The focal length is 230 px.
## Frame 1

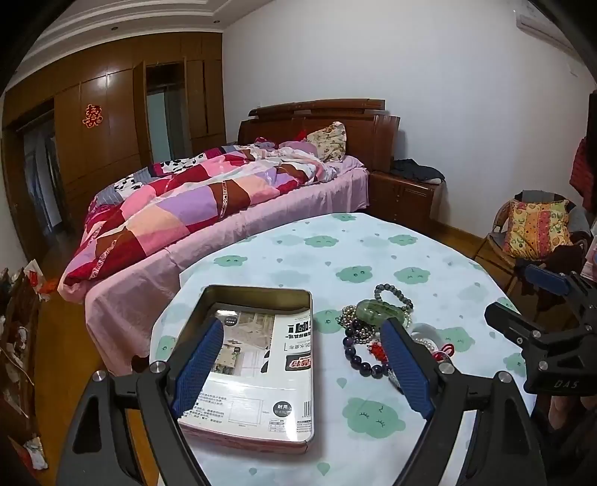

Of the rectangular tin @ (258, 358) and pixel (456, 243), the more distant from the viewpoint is pixel (456, 243).
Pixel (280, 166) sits 138.9 cm from the camera.
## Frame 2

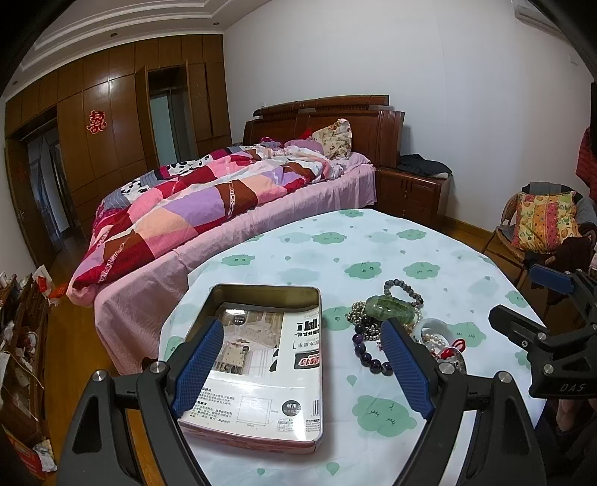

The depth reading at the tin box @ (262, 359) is 25.2 cm.
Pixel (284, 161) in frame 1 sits 145.4 cm from the camera.
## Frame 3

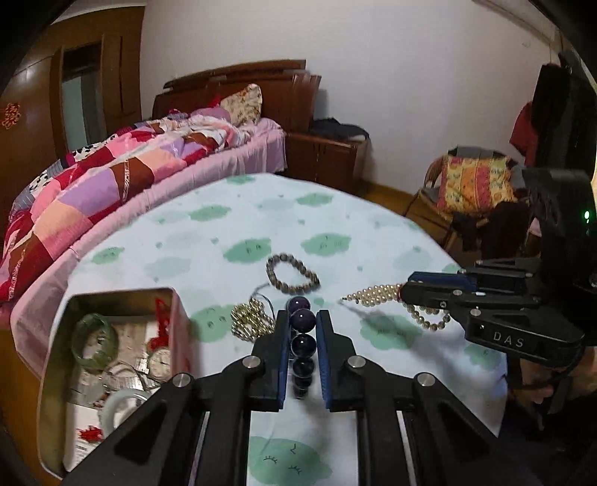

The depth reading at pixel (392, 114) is 141.5 cm.
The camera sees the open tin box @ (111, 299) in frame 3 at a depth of 17.7 cm.
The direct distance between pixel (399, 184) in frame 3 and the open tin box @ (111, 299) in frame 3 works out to 198.2 cm.
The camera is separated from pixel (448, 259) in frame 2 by 38.0 cm.
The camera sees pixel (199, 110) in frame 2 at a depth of 257.4 cm.
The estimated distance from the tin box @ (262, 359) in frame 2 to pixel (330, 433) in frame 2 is 11.9 cm.
